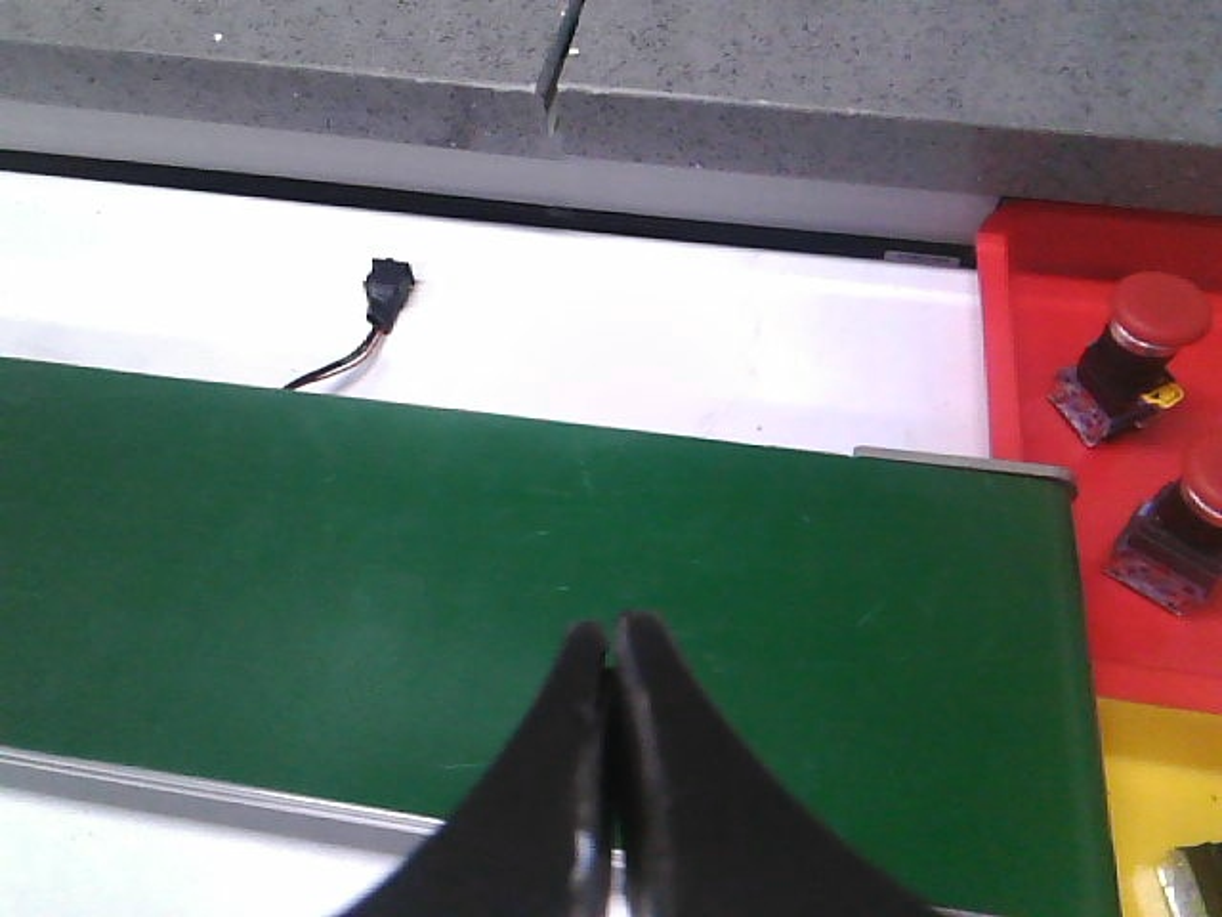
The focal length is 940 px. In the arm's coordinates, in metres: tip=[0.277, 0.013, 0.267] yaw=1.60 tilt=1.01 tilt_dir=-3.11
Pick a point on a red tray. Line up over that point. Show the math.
Red tray: pixel (1054, 258)
Where the gripper would land: below the picture
Error right in the picture ≈ 0.217 m
Error up in the picture ≈ 0.311 m
Picture right, in the arm's axes = (cos(yaw), sin(yaw)) = (cos(1.60), sin(1.60)) = (-0.029, 1.000)
Picture up, in the arm's axes = (-sin(yaw), cos(yaw)) = (-1.000, -0.029)
Move = error right × picture right + error up × picture up = 0.217 × (-0.029, 1.000) + 0.311 × (-1.000, -0.029) = (-0.317, 0.208) m
Goal = tip + move = (0.277, 0.013) + (-0.317, 0.208) = (-0.040, 0.221) m
Length of the move = √((-0.317)² + 0.208²) = 0.379 m
Already lined up (within 0.02 m)? 0.379 ≥ 0.02, so no
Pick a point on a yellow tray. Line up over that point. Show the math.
Yellow tray: pixel (1159, 749)
Where the gripper would land: below the picture
Error right in the picture ≈ 0.190 m
Error up in the picture ≈ 0.071 m
Picture right, in the arm's axes = (cos(yaw), sin(yaw)) = (cos(1.60), sin(1.60)) = (-0.029, 1.000)
Picture up, in the arm's axes = (-sin(yaw), cos(yaw)) = (-1.000, -0.029)
Move = error right × picture right + error up × picture up = 0.190 × (-0.029, 1.000) + 0.071 × (-1.000, -0.029) = (-0.077, 0.188) m
Goal = tip + move = (0.277, 0.013) + (-0.077, 0.188) = (0.200, 0.201) m
Length of the move = √((-0.077)² + 0.188²) = 0.203 m
Already lined up (within 0.02 m)? 0.203 ≥ 0.02, so no
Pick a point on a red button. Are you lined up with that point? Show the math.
Red button: pixel (1159, 310)
Where the gripper would land: below the picture
Error right in the picture ≈ 0.211 m
Error up in the picture ≈ 0.219 m
Picture right, in the arm's axes = (cos(yaw), sin(yaw)) = (cos(1.60), sin(1.60)) = (-0.029, 1.000)
Picture up, in the arm's axes = (-sin(yaw), cos(yaw)) = (-1.000, -0.029)
Move = error right × picture right + error up × picture up = 0.211 × (-0.029, 1.000) + 0.219 × (-1.000, -0.029) = (-0.225, 0.205) m
Goal = tip + move = (0.277, 0.013) + (-0.225, 0.205) = (0.052, 0.218) m
Length of the move = √((-0.225)² + 0.205²) = 0.304 m
Lined up (within 0.02 m)? 0.304 ≥ 0.02, so no
